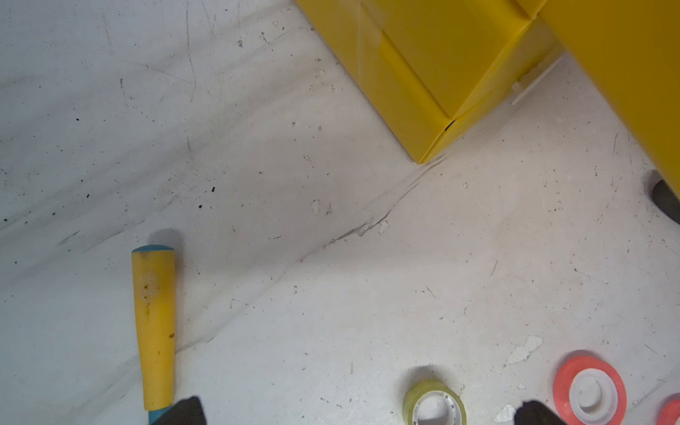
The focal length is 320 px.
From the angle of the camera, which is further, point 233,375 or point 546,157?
point 546,157

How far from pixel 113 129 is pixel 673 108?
0.33 meters

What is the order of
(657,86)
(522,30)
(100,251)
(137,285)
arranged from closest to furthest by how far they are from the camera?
(657,86) < (522,30) < (137,285) < (100,251)

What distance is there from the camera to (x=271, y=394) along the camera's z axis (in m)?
0.23

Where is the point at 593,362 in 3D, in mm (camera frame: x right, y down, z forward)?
(198, 110, 230)

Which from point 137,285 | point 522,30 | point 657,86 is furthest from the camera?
point 137,285

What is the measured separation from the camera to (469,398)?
0.23 m

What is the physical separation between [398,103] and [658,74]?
0.479 ft

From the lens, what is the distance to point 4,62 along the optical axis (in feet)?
0.92

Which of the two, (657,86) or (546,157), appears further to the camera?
(546,157)

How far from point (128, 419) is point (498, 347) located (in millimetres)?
273

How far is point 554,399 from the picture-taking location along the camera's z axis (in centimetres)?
23.0

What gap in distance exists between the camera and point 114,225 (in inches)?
10.04

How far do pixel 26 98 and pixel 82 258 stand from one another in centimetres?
12.7

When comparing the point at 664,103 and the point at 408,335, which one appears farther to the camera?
the point at 408,335

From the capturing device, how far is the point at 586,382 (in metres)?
0.23

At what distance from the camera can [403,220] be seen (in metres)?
0.26

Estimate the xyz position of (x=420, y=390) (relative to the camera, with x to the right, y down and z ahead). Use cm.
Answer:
(5.8, 12.0, 22.0)

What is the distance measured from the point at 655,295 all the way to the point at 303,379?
295 millimetres

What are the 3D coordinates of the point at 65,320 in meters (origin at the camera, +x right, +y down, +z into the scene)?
(-0.194, 0.073, 0.241)

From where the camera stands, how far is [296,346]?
0.781 ft

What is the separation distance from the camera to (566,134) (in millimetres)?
274

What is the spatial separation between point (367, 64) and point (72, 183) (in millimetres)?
234
